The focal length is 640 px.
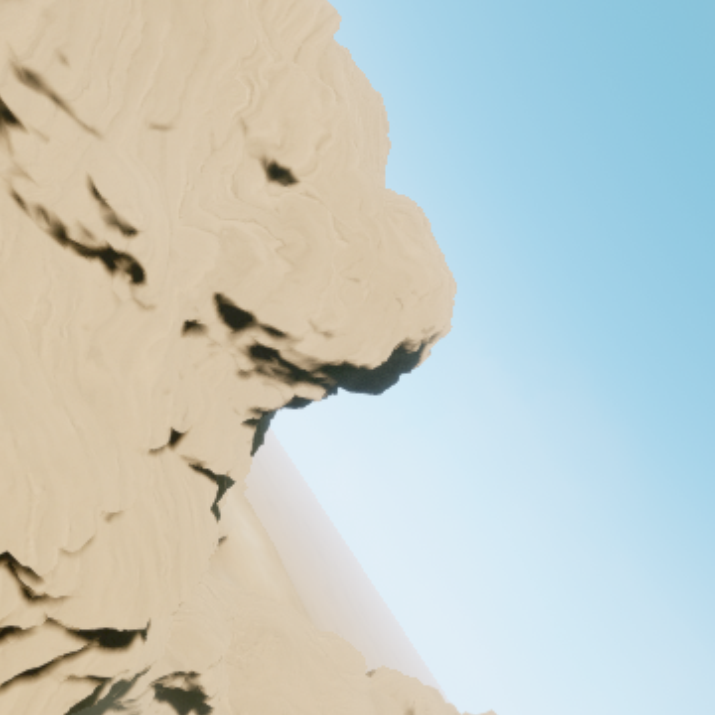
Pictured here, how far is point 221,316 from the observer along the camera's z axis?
120 ft

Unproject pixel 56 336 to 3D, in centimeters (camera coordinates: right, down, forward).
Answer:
(-1513, -88, 3143)

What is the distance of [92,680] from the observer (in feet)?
104

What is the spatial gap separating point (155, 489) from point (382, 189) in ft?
92.7

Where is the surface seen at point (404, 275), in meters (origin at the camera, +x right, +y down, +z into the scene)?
(2.85, -4.99, 42.15)

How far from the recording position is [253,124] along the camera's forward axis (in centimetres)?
3972

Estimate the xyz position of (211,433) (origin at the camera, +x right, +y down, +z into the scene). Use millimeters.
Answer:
(-8797, 4730, 37197)

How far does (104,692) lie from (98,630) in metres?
11.5

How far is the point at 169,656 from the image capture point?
5157 centimetres

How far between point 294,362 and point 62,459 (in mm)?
14986

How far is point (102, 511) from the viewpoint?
97.7ft

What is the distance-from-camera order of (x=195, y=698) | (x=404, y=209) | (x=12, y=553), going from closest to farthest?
(x=12, y=553) → (x=404, y=209) → (x=195, y=698)

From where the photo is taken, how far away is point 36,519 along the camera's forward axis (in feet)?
86.6

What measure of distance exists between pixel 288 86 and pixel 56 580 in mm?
31104

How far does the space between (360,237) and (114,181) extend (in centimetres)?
1488

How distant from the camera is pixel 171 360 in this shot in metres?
35.0

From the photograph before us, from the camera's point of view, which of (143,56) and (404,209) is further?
(404,209)

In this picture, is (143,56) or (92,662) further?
(143,56)

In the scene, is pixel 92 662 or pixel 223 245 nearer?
pixel 92 662

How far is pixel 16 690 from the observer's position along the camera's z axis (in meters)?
28.8

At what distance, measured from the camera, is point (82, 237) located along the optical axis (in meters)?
32.8

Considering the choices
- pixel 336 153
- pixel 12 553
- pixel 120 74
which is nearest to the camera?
pixel 12 553

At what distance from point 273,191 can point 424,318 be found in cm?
1264
